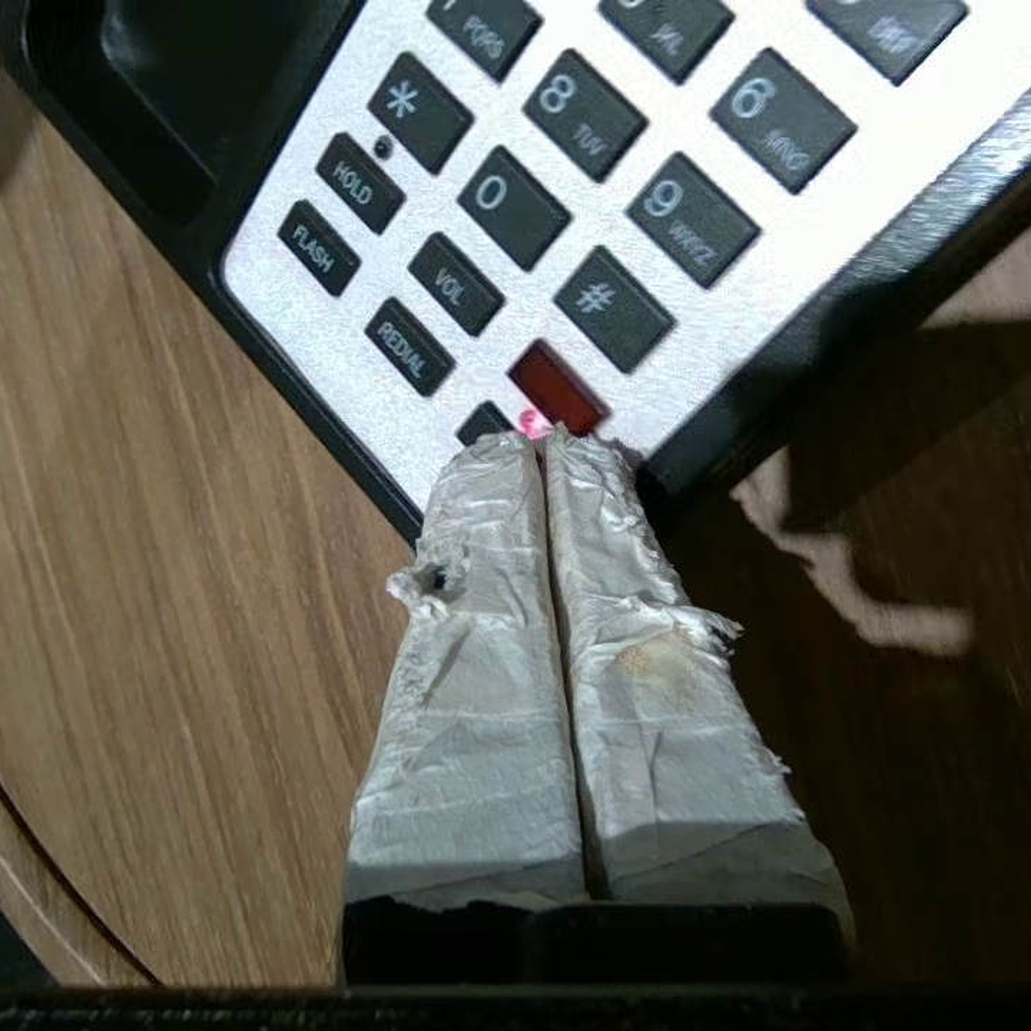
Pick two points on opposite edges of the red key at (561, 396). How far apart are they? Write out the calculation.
Actual size ≈ 1.5 cm
Edges: (521, 356), (594, 429)
Size in pixels = √((594 - 521)² + (429 - 356)²) = 103 px
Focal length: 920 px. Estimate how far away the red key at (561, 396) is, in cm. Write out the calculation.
Depth = focal length × actual size / size in pixels = 920 × 1.5 / 103 = 13.4 cm
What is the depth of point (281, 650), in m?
0.20
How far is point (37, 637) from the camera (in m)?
0.24
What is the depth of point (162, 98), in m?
0.17
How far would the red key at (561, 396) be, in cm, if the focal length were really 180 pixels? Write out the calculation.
Depth = focal length × actual size / size in pixels = 180 × 1.5 / 103 = 2.6 cm
